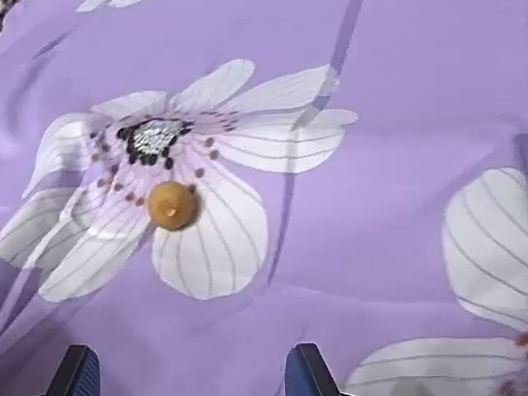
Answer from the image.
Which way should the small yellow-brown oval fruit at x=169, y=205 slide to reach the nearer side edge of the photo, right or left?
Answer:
left
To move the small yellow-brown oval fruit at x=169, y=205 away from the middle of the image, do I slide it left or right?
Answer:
left
